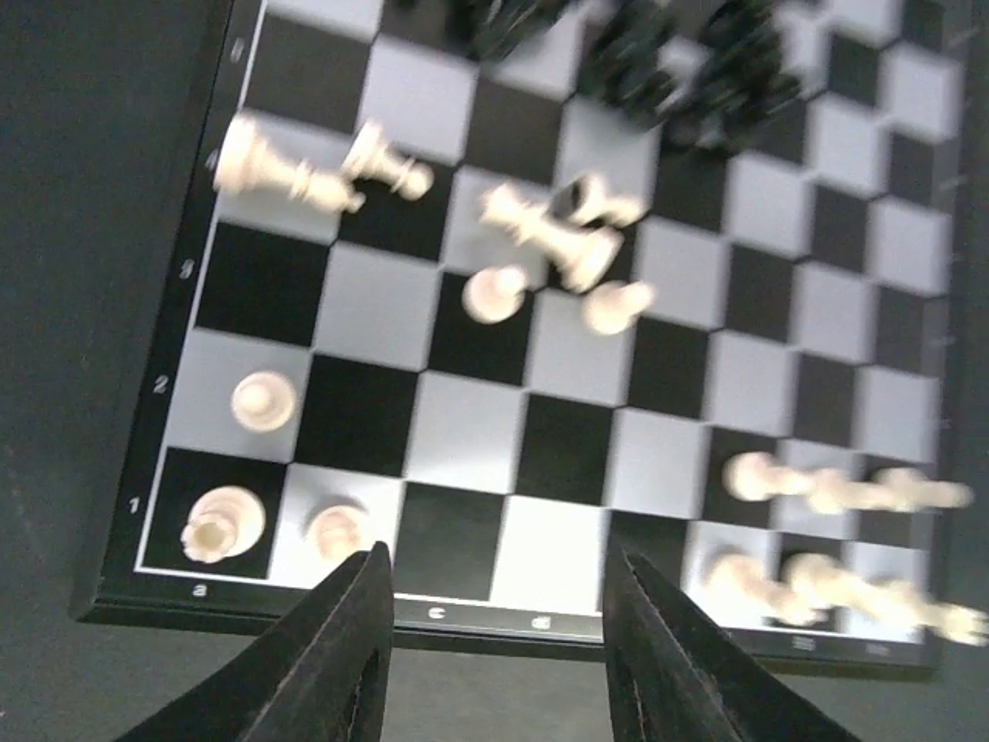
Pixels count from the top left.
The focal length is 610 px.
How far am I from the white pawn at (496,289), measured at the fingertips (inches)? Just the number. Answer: 3.8
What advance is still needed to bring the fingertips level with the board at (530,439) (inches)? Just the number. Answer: 3.3
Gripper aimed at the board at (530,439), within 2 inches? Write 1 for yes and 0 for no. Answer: 1
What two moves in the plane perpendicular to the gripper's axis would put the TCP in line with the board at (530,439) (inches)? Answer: right 0.3 and down 1.0
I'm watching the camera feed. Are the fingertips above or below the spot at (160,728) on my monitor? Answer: above
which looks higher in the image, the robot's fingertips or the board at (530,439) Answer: the board at (530,439)
